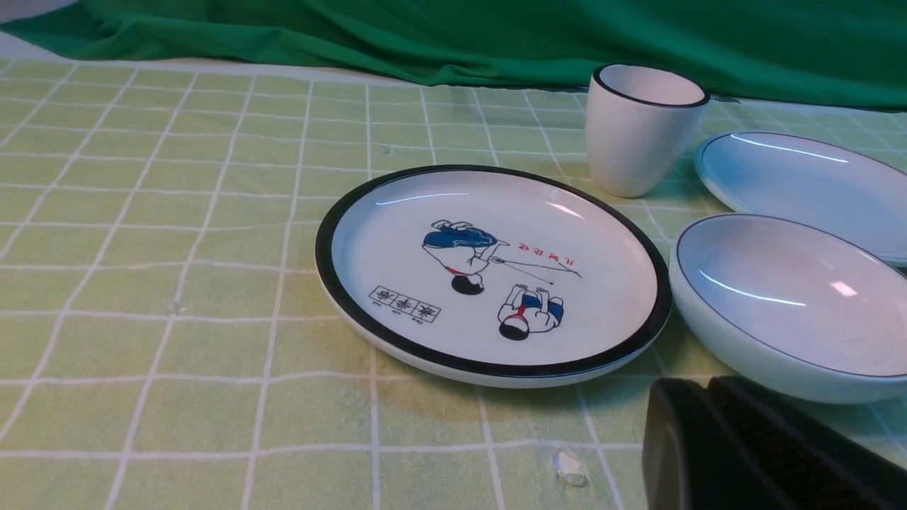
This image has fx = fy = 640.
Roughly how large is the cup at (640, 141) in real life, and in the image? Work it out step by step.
Real span ≈ 9.2 cm
Opposite edges: (630, 198), (653, 69)
Span in pixels = √((653 − 630)² + (198 − 69)²) = 131 px
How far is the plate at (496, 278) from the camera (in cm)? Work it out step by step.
Real span ≈ 18.2 cm
Opposite edges: (314, 254), (671, 299)
Span in pixels = √((671 − 314)² + (299 − 254)²) = 360 px
Distance = focal length × real span / span in pixels = 640 × 18.2 / 360 = 32.4 cm
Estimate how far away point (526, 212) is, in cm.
40.4
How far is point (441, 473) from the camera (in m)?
0.253
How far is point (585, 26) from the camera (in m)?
0.587
